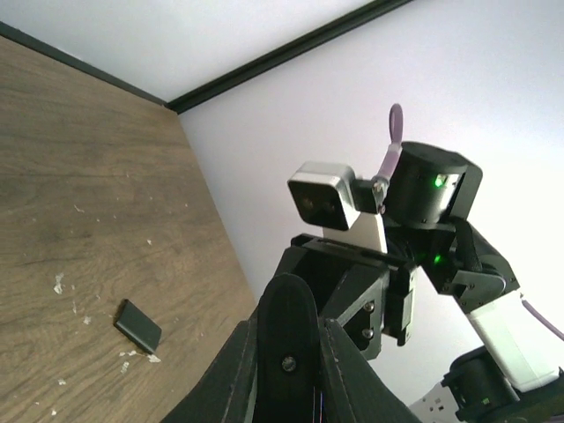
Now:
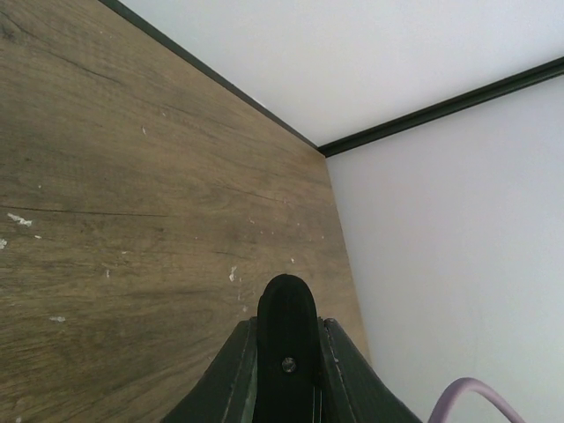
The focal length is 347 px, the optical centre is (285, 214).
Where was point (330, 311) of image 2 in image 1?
[209, 283]
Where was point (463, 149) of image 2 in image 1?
[317, 91]
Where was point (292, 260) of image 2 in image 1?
[148, 242]
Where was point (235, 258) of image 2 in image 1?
[60, 263]
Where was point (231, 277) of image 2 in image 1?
[57, 288]
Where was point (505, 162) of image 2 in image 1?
[355, 101]
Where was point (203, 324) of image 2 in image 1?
[17, 365]
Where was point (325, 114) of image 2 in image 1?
[164, 63]
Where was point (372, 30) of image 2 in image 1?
out of view
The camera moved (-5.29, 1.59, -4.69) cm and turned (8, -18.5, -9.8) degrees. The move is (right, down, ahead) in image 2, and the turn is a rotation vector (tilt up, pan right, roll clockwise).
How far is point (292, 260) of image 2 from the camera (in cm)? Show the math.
In image 1: (148, 242)
Lens distortion: small
Without the rotation = (148, 242) rotated by (-8, 18.5, 9.8) degrees = (258, 275)
Shift in x = 258 − 292 = -34 px
Pixels from centre = 258 − 285 = -27 px
Depth = (focal length × move right − pixels from centre × move ahead) / shift = (347 × (-5.29) − (-27) × (-4.69)) / (-34) = (-1835.63 − 126.63) / (-34) = -1962.26 / (-34) = 57.7 cm
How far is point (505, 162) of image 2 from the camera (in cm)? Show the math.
In image 1: (355, 101)
Lens distortion: small
Without the rotation = (355, 101) rotated by (-8, 18.5, 9.8) degrees = (496, 166)
Shift in x = 496 − 505 = -9 px, too small to triangulate
Estimated depth ≈ 77.9 cm
